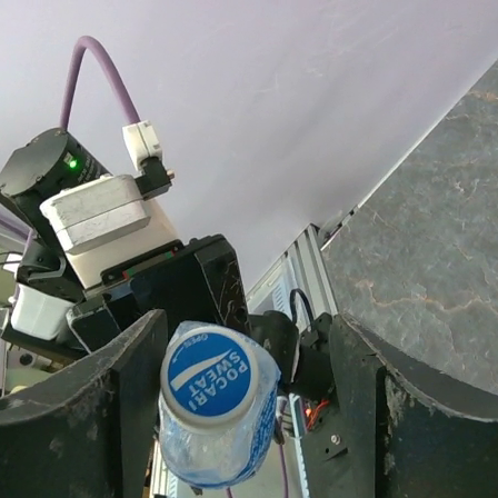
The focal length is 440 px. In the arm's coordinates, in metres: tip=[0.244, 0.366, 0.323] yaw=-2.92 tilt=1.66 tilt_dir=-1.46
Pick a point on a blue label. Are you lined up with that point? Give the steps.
Blue label: pixel (209, 367)
Going straight down, the gripper lands: right of the image
Gap right in the image ≈ -0.004 m
Gap up in the image ≈ -0.022 m
Image right, in the arm's axes = (cos(yaw), sin(yaw)) = (cos(-2.92), sin(-2.92)) = (-0.976, -0.220)
Image up, in the arm's axes = (-sin(yaw), cos(yaw)) = (0.220, -0.976)
Move = gap right × image right + gap up × image up = -0.004 × (-0.976, -0.220) + (-0.022) × (0.220, -0.976) = (-0.001, 0.022) m
New position = tip + move = (0.244, 0.366) + (-0.001, 0.022) = (0.243, 0.388) m
Length of the move = √((-0.001)² + 0.022²) = 0.022 m
Lined up (within 0.02 m)? 0.022 ≥ 0.02, so no
